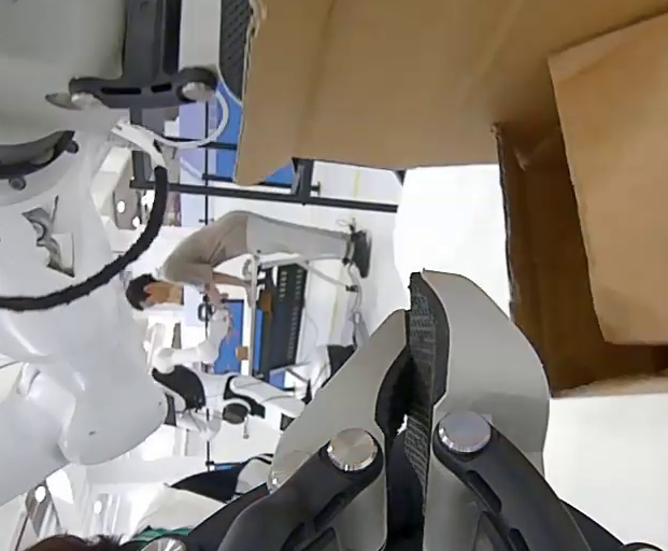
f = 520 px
How far apart are the point at <406, 364> and the point at <16, 50> in real space, point to point?
=> 12.4 cm.
What's the as-the-crow-flies distance from the point at <489, 490> to the point at <197, 47>?
=> 13.2 cm.
Tell me how far into the scene the point at <16, 50> sits, measured from the camera.
=> 14.3 cm.
How far into the scene is the point at <303, 439>, counting from the camera?
=> 9.5 cm.
Tell me the distance between the camera and the point at <406, 364>.
=> 10.6 cm.
Quick one: depth of the point at <197, 47>?
=> 14.7 cm.
